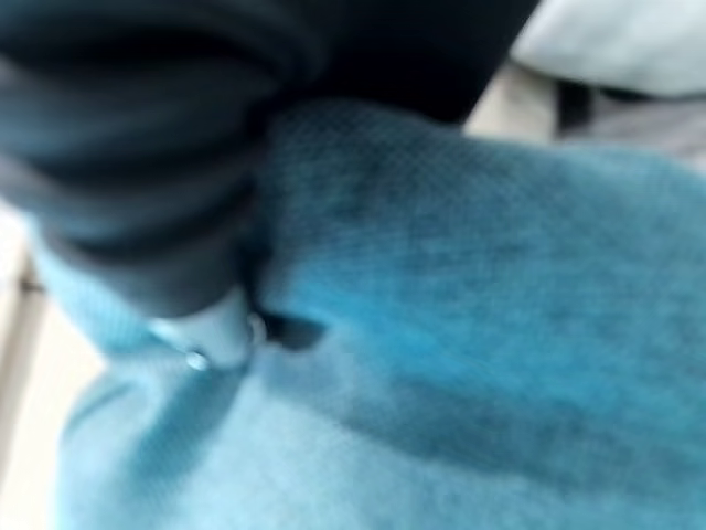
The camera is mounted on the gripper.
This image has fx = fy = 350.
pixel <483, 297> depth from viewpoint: 6.4 centimeters
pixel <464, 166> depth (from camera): 6.3 centimeters
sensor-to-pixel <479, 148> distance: 6.3 centimeters
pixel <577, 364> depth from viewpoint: 6.7 centimeters
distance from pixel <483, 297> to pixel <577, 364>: 2.3 centimeters
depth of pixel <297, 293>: 7.2 centimeters
